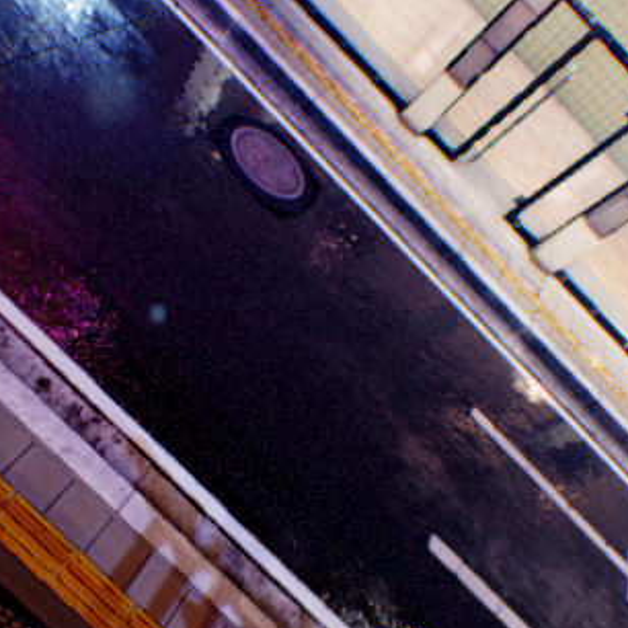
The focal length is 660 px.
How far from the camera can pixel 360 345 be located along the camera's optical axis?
23.6ft

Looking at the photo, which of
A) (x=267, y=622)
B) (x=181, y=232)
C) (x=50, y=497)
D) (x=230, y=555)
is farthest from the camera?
(x=181, y=232)

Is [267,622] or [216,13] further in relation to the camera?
[216,13]

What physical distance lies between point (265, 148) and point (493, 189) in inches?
190

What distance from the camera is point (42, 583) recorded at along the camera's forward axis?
4.18 feet

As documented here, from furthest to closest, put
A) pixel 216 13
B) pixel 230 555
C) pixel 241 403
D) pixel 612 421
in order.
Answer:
pixel 612 421, pixel 216 13, pixel 241 403, pixel 230 555

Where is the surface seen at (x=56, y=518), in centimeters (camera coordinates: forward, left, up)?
(364, 155, -123)

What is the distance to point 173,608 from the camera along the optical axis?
3837mm

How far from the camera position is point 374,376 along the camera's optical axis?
23.2 ft

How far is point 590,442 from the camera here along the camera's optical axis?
9.48 m

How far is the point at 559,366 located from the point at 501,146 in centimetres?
496

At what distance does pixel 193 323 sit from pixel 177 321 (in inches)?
6.8

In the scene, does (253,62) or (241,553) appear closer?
(241,553)

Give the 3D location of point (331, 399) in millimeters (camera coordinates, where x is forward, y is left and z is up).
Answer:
(6390, -132, -839)

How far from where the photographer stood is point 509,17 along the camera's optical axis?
9.68 meters

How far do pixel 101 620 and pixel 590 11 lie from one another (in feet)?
53.5

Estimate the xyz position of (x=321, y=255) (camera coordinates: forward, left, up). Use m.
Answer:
(7.66, -0.02, 0.61)

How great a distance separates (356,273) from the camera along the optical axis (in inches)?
312

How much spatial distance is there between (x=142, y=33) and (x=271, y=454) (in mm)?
5165

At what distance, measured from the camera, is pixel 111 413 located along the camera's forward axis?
4596 mm

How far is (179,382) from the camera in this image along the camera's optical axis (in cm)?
521

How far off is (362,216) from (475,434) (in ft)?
9.86
